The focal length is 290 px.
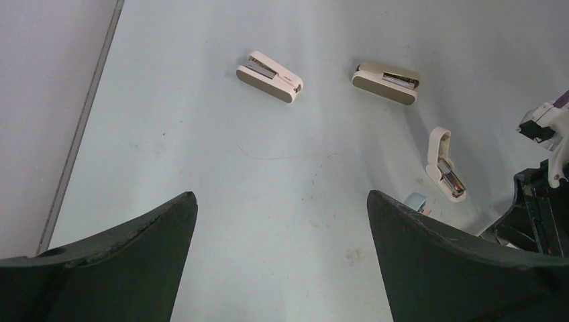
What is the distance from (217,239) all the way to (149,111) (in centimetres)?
22.9

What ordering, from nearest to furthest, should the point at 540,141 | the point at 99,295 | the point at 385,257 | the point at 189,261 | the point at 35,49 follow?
the point at 99,295 → the point at 385,257 → the point at 540,141 → the point at 189,261 → the point at 35,49

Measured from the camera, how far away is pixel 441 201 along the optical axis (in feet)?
1.334

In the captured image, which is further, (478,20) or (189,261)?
(478,20)

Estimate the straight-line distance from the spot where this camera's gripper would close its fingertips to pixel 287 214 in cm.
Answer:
24.8

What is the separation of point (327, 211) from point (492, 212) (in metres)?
0.234

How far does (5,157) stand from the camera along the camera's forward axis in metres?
0.353

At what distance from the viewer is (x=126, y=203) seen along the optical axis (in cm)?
38.9

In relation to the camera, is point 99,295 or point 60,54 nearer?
point 99,295

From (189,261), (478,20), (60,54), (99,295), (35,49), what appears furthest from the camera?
(478,20)

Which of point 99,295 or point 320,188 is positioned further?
point 320,188

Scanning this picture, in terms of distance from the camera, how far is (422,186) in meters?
0.415

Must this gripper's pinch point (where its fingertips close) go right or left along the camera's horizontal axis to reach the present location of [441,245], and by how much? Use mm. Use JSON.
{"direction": "right", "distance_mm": 45}

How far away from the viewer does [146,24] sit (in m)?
0.516

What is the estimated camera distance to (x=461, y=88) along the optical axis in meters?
0.486

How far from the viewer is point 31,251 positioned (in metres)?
0.385

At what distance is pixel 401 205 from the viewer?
117 mm

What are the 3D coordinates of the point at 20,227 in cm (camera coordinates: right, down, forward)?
(-34.6, 8.5, 37.2)

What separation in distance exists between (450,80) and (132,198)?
53.7 centimetres

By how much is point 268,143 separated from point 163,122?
0.165 meters

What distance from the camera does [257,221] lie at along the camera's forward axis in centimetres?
38.6

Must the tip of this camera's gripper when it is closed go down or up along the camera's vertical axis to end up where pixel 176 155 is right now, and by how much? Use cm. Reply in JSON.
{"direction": "up", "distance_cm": 2.7}

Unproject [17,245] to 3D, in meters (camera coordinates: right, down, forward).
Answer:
(-0.345, 0.107, 0.367)

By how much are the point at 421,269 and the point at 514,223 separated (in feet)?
1.077

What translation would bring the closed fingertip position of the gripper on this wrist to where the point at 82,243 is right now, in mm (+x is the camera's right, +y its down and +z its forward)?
(-56, 6, -68)

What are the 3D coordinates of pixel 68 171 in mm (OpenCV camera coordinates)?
(-334, 15, 436)

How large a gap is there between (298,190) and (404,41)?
34.8cm
